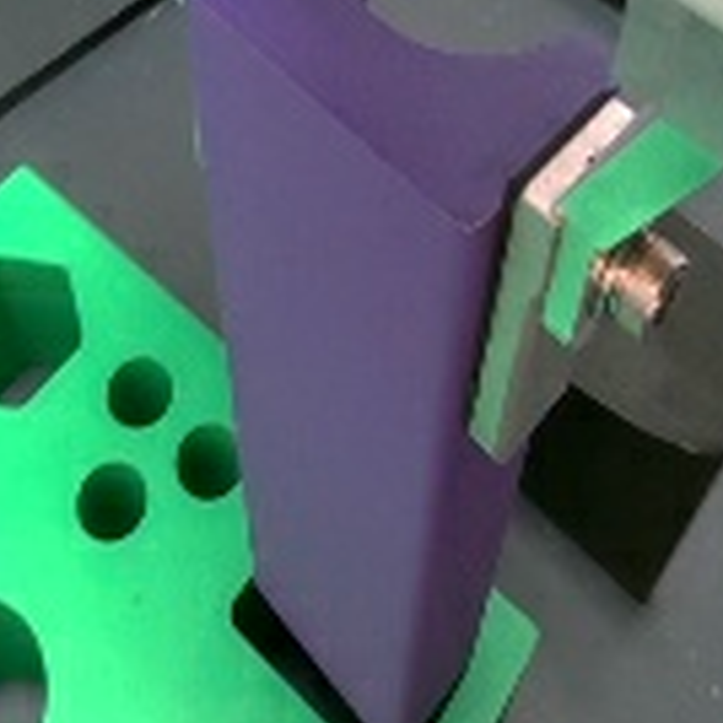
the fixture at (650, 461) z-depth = 27.1 cm
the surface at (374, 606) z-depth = 18.4 cm
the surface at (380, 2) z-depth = 46.2 cm
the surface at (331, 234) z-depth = 13.1 cm
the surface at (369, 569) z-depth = 17.6 cm
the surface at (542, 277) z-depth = 11.1 cm
